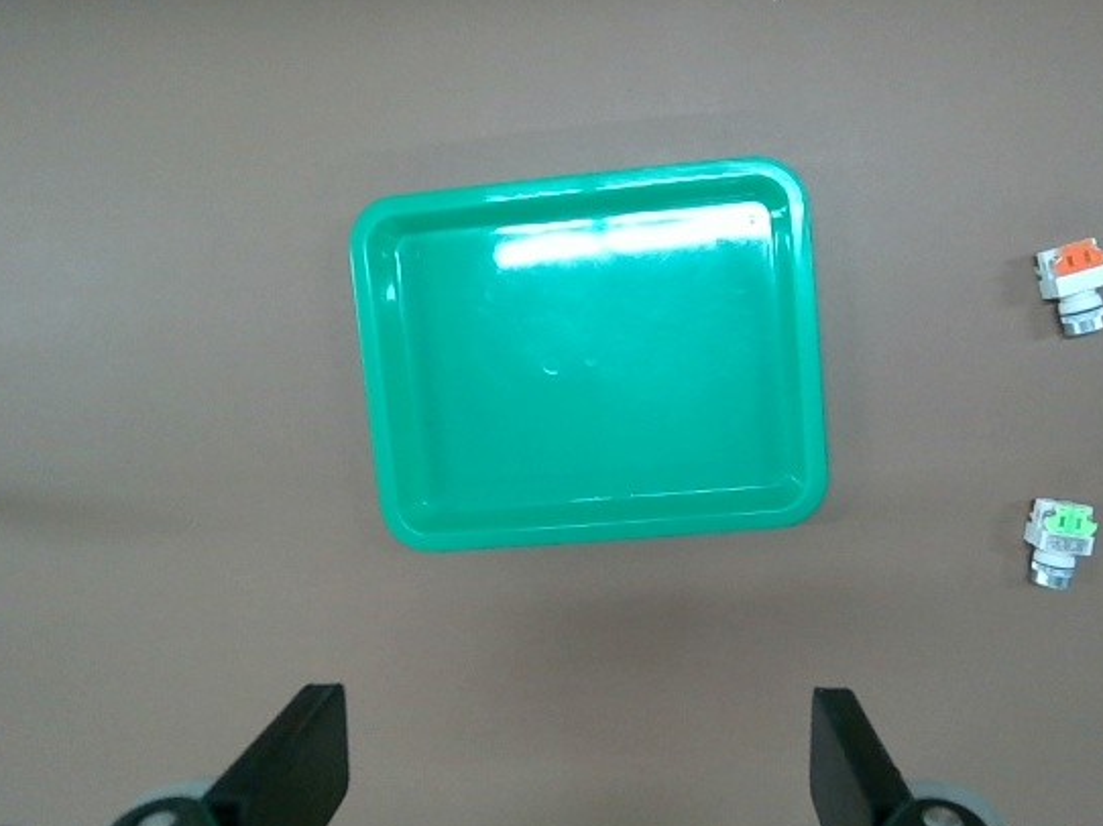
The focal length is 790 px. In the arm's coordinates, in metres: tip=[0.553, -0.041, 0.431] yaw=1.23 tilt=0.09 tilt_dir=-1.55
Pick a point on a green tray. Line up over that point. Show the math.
Green tray: at (591, 346)
Where the gripper would land: (666, 420)
Offset right in the image ≈ -0.056 m
Offset up in the image ≈ 0.056 m
Image right, in the arm's axes = (cos(yaw), sin(yaw)) = (cos(1.23), sin(1.23)) = (0.334, 0.942)
Image up, in the arm's axes = (-sin(yaw), cos(yaw)) = (-0.942, 0.334)
Move = offset right × image right + offset up × image up = -0.056 × (0.334, 0.942) + 0.056 × (-0.942, 0.334) = (-0.071, -0.034) m
Target = tip + move = (0.553, -0.041) + (-0.071, -0.034) = (0.482, -0.075) m
Length of the move = √((-0.071)² + (-0.034)²) = 0.079 m
Already lined up (within 0.02 m)? 0.079 ≥ 0.02, so no
